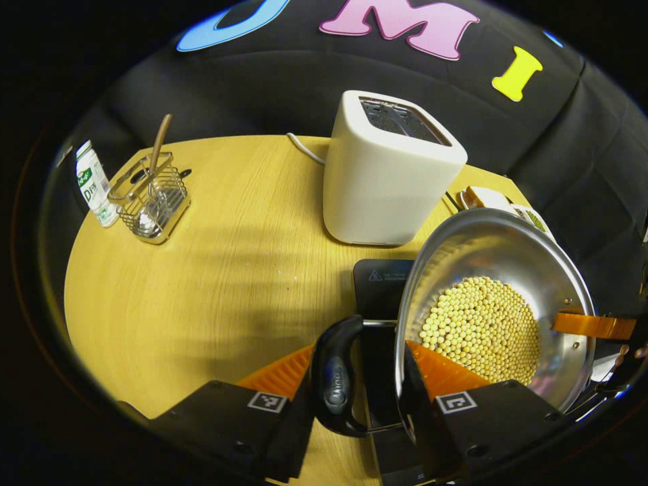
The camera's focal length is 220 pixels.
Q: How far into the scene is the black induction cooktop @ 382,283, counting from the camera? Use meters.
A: 0.210 meters
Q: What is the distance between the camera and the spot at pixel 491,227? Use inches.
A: 6.9 inches
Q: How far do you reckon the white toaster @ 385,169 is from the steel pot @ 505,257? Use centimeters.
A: 18.8 centimeters
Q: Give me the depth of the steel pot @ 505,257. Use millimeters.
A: 193 millimeters
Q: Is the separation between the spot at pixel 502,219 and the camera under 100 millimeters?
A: No
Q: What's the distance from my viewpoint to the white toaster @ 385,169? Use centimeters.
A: 17.1 centimeters
